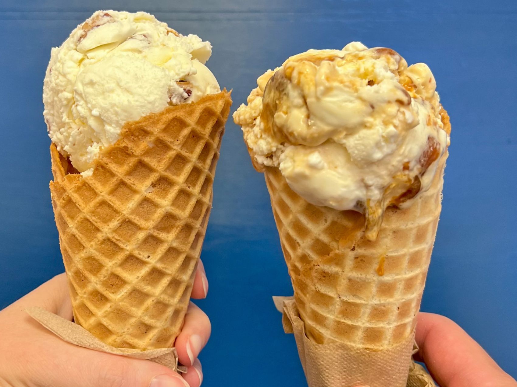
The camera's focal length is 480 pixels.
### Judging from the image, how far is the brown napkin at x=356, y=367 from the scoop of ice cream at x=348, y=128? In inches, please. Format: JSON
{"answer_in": 4.0}

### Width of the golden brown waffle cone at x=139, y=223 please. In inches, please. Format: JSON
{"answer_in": 2.7}

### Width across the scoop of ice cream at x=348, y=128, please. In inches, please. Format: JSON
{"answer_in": 2.8}

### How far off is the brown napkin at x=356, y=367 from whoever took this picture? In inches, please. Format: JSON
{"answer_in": 7.8}

